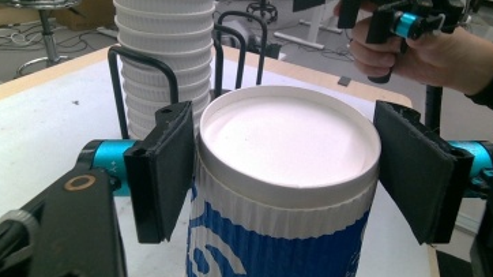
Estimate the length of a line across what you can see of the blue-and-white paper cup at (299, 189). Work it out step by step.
Real size ~ 5.2 cm
Opposite edges: (195, 179), (373, 197)
Apparent size = sqrt((373 - 195)**2 + (197 - 179)**2) = 179 px
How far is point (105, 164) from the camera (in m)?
0.078
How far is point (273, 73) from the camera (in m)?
0.557
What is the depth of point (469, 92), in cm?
31.6
